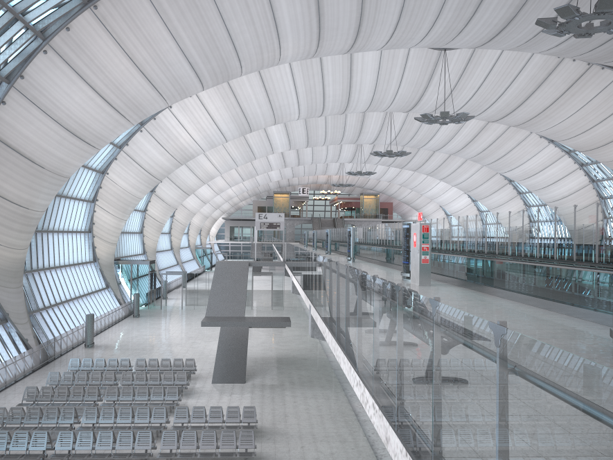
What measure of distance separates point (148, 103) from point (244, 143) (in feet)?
110

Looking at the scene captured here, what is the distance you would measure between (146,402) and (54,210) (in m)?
18.7

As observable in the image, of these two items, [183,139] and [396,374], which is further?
[183,139]

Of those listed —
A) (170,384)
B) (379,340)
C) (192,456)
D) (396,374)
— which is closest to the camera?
(396,374)

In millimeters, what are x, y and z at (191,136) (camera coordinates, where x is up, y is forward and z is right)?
(6963, 45654, -8562)

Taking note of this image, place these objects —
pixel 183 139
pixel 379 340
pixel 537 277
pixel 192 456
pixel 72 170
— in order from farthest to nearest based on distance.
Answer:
pixel 183 139
pixel 72 170
pixel 192 456
pixel 537 277
pixel 379 340

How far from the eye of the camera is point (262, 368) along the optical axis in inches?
1164

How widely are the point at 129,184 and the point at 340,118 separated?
24633 mm

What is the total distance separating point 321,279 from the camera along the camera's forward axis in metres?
10.7

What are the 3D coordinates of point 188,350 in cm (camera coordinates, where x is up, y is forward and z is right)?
(-661, 3372, -650)

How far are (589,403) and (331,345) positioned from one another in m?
7.31

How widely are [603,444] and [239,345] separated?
2846 centimetres

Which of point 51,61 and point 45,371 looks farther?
point 45,371

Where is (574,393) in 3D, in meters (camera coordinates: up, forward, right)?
(-0.50, 1.89, 0.82)

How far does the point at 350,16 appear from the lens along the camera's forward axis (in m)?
28.4

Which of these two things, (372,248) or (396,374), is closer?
(396,374)

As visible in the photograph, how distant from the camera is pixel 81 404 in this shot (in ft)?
70.5

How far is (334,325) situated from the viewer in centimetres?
854

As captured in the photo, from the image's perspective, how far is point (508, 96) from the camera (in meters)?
46.6

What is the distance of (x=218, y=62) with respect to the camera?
95.5ft

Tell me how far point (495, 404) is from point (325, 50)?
3144 cm

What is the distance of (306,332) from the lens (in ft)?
133

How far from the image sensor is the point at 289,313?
164ft
